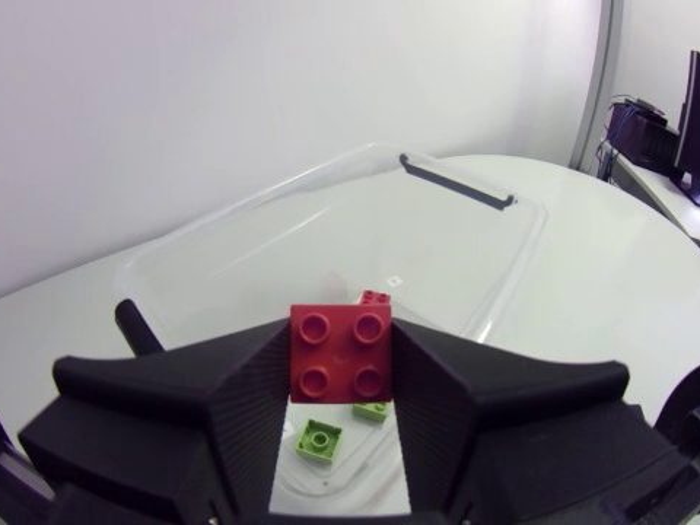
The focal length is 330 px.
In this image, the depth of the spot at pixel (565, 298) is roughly 15.7 in.
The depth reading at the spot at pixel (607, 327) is 13.9 in.
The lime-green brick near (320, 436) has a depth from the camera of 9.9 in.
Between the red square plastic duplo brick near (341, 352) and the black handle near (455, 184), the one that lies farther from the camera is the black handle.
